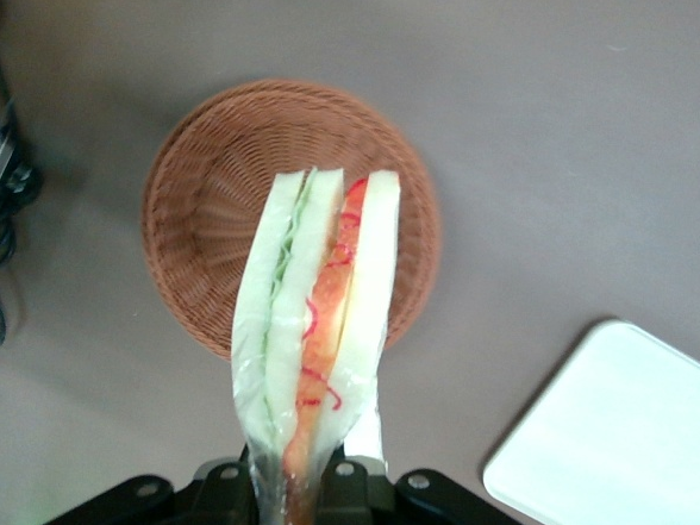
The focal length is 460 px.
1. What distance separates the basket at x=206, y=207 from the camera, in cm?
About 49.3 centimetres from the camera.
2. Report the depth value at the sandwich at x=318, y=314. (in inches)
About 5.4 inches.
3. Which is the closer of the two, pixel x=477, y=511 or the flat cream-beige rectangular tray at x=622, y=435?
Pixel x=477, y=511, I think.
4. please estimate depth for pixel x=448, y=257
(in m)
I'd estimate 0.495 metres.
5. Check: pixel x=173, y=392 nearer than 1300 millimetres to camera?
Yes
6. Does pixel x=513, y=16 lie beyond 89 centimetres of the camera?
No
